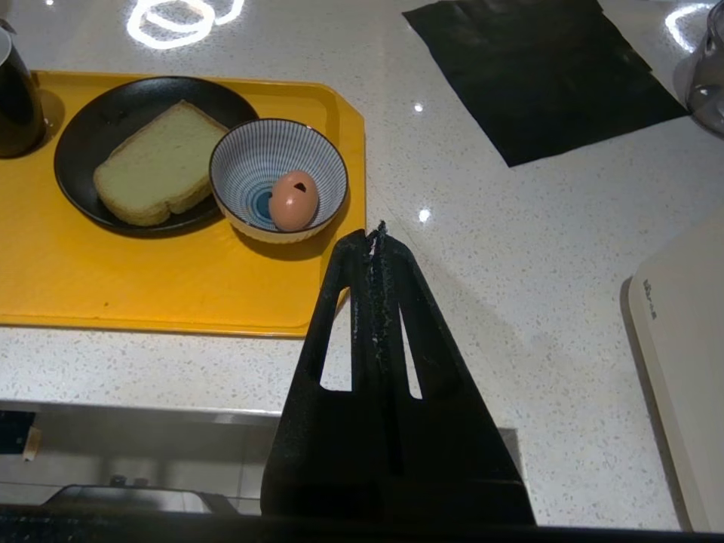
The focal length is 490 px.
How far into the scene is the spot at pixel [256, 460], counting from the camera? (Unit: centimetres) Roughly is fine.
115 centimetres.

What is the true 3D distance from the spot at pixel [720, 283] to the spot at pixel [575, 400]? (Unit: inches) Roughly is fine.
5 inches.

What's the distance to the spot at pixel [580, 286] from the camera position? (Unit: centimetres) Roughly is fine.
47 centimetres.

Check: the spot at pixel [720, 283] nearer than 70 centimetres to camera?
Yes.

